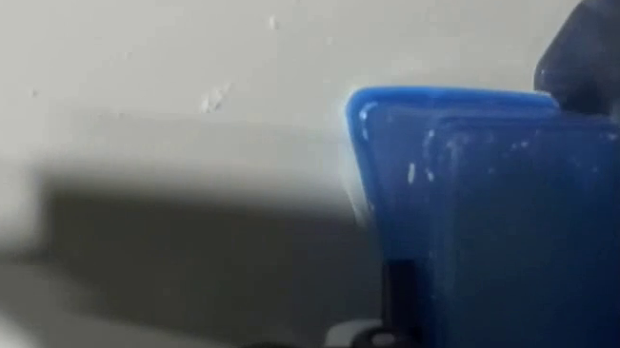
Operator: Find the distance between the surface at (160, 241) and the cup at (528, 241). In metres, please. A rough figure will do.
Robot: 0.08 m.
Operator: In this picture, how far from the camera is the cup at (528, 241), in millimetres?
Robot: 144 mm.
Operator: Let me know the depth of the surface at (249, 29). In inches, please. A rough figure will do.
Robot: 6 in.
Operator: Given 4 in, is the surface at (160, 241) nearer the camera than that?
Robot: No.
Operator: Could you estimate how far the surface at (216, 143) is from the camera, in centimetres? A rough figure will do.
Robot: 16 cm.
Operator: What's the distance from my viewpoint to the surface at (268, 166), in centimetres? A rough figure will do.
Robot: 17 cm.
